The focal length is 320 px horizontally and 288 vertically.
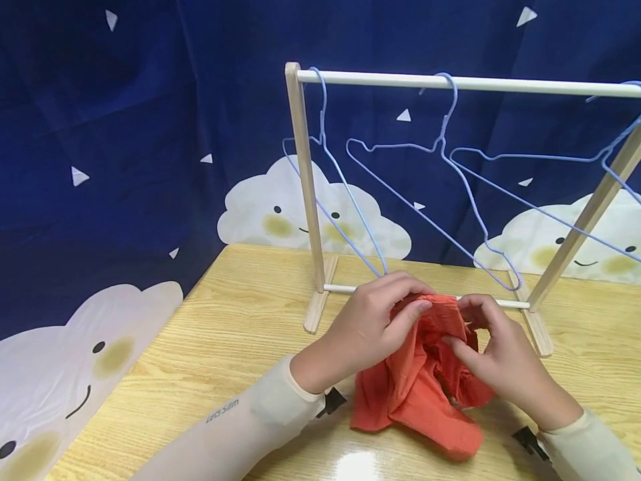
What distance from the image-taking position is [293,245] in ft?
2.599

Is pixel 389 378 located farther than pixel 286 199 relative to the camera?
No

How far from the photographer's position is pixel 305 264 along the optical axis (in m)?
0.756

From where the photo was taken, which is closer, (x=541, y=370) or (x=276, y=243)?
(x=541, y=370)

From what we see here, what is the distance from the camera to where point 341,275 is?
71.4 cm

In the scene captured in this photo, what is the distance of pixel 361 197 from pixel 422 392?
0.406 m

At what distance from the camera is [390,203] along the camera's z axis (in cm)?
64.7

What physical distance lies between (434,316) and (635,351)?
1.494ft

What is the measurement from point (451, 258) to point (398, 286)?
41.0cm

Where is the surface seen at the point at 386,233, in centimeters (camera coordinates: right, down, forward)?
(14.6, -1.8, 69.8)

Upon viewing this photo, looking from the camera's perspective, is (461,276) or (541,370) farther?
(461,276)

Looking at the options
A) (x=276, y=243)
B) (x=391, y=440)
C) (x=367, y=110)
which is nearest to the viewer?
(x=391, y=440)

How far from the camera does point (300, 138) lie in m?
0.429

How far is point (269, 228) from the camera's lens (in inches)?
30.07

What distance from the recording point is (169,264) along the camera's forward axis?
0.593 meters

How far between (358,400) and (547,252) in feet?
1.638

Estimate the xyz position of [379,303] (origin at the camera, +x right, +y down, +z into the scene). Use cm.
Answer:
(6.2, 7.3, 32.7)

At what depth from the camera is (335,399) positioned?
393 mm

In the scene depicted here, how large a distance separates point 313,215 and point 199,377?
34.5 centimetres

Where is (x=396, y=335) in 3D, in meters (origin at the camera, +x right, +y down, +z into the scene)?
(0.081, 0.113, 0.336)

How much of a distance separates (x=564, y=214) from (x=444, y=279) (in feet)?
0.895

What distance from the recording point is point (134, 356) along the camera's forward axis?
573mm

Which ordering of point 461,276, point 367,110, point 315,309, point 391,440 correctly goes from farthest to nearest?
point 461,276 → point 315,309 → point 367,110 → point 391,440
